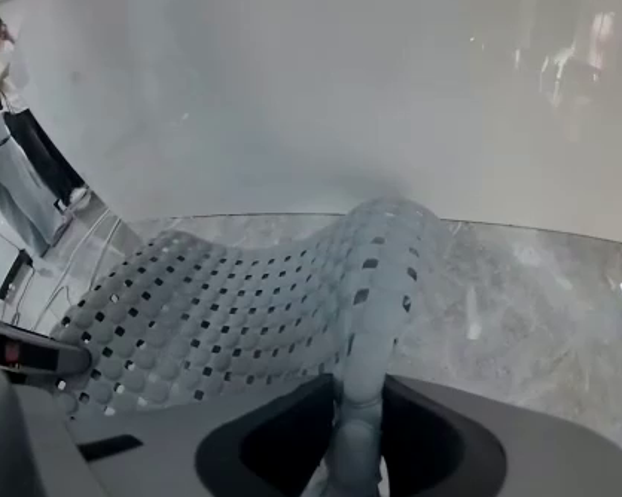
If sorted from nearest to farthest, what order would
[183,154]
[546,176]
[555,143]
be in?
[555,143]
[546,176]
[183,154]

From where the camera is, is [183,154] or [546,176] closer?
[546,176]

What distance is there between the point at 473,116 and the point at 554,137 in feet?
0.327

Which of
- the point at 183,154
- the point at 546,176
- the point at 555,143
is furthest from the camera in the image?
the point at 183,154

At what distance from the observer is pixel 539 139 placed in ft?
0.510

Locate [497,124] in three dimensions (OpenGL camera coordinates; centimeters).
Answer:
(18.8, 13.8, -17.1)

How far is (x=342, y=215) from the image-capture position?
1.142 ft

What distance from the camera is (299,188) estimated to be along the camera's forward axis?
339mm

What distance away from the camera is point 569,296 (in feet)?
0.510

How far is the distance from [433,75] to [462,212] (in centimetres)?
17.9

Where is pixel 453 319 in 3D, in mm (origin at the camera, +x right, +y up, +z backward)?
(152, -77, -203)

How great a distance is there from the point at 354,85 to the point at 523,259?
0.953ft

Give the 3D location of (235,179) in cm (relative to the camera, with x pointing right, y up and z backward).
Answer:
(-12.4, 11.3, -36.7)

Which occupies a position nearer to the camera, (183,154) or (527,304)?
(527,304)

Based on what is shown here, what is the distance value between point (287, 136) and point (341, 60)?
113 mm

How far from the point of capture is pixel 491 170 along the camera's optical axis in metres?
0.207

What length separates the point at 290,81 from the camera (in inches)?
8.85

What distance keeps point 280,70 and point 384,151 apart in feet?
0.491

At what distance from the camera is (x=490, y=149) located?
0.192 m

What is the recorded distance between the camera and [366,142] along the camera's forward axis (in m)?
0.250

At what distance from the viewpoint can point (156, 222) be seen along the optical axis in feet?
1.784

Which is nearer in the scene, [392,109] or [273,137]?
[392,109]

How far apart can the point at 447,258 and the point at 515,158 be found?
0.149m
